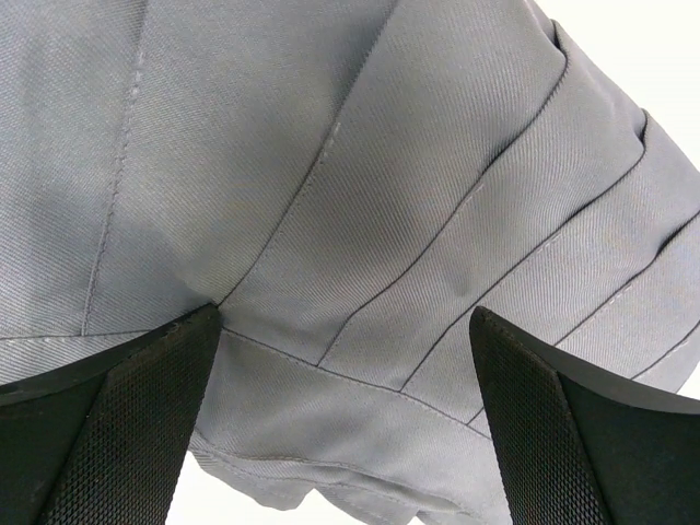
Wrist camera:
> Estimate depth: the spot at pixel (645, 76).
152 mm.
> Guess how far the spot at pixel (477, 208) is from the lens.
151 mm.
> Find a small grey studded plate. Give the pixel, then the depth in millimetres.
Not in view.
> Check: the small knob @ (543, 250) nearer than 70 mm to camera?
Can't see any small knob.
